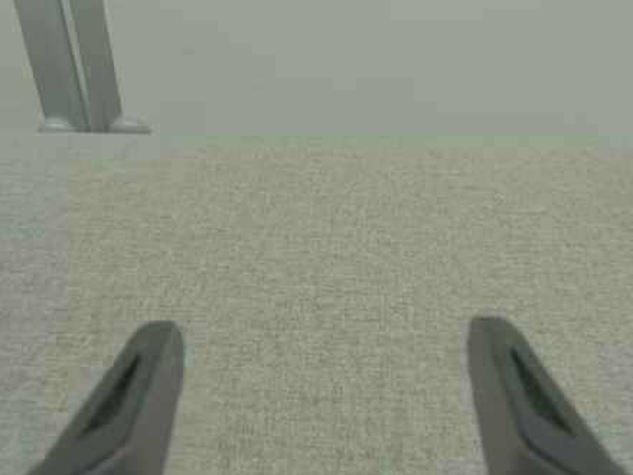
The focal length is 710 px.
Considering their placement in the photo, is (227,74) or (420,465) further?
(227,74)

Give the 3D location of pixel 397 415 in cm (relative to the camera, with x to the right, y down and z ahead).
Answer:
(2.2, 4.8, 19.1)

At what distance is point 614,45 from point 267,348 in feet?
1.766

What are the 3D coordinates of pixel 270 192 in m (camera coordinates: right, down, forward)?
(-0.019, -0.018, 0.301)

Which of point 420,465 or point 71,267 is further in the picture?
point 71,267

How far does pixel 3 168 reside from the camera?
32.6 cm

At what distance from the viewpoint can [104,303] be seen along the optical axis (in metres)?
0.230

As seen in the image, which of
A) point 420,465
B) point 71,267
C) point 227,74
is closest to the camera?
point 420,465

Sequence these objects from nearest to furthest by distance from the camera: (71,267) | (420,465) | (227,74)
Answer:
1. (420,465)
2. (71,267)
3. (227,74)

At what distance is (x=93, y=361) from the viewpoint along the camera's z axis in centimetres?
20.6

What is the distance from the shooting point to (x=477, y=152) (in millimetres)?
345

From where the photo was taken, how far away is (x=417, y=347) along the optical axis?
0.214 m

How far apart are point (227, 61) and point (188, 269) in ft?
1.452

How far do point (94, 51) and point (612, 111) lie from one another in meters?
0.474

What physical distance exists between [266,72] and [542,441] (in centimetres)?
60.5

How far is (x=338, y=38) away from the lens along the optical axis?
0.639 metres

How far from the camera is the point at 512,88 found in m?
0.656

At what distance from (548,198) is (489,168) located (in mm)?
35

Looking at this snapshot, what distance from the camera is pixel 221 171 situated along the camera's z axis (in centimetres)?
32.2

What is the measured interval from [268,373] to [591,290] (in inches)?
4.48

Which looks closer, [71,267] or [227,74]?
[71,267]

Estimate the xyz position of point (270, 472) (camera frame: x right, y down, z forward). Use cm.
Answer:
(-1.1, 5.9, 17.4)

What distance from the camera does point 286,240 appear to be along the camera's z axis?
26.6cm
